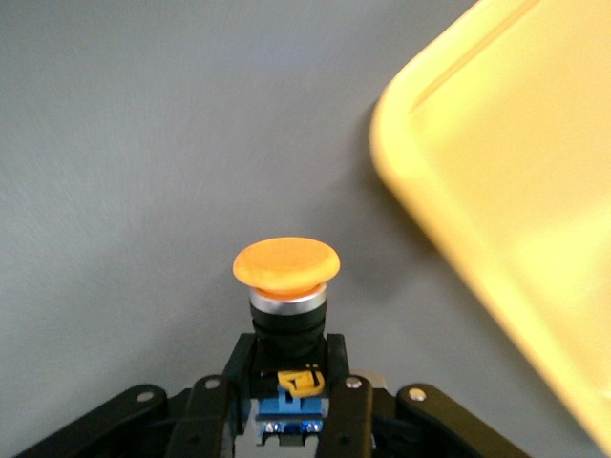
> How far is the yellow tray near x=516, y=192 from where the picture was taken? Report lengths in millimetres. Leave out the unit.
221
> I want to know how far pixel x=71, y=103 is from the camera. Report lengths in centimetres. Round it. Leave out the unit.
19
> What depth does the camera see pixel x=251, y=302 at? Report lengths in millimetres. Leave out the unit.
137
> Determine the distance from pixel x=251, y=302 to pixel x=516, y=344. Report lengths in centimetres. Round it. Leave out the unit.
22
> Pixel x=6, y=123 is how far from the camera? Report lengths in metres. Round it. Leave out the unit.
0.19
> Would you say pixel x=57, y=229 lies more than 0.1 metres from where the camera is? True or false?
True
